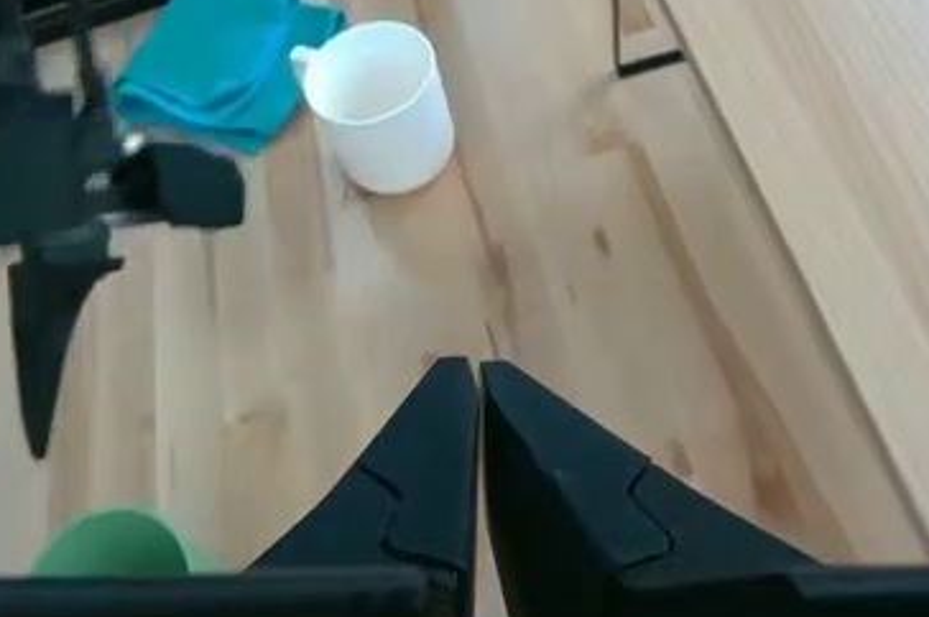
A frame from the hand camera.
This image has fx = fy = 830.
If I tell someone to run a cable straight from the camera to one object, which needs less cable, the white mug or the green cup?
the green cup
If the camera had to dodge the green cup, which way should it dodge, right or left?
right
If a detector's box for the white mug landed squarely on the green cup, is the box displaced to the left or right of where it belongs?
left
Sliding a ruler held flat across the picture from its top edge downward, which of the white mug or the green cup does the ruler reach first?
the white mug
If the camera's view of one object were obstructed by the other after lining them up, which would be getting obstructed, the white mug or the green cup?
the white mug
